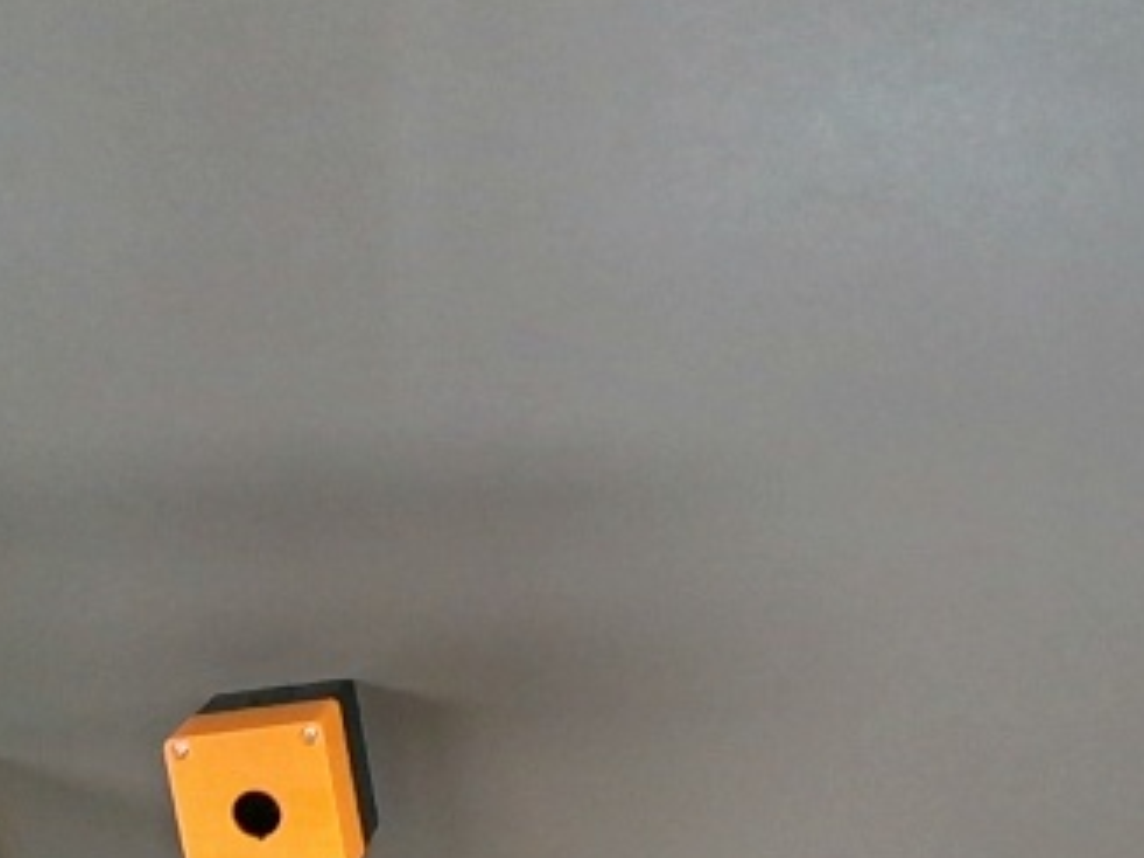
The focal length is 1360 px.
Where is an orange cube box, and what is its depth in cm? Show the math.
Location: (267, 768)
Edge pixels: (177, 809), (367, 777)
Size in pixels = sqrt((367 - 177)**2 + (809 - 777)**2) = 193 px
True size ~ 8.3 cm
Depth = focal length * true size / size in pixels = 1360 * 8.3 / 193 = 58.5 cm
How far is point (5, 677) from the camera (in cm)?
65.3
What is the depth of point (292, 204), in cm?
62.0
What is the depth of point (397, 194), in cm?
61.8
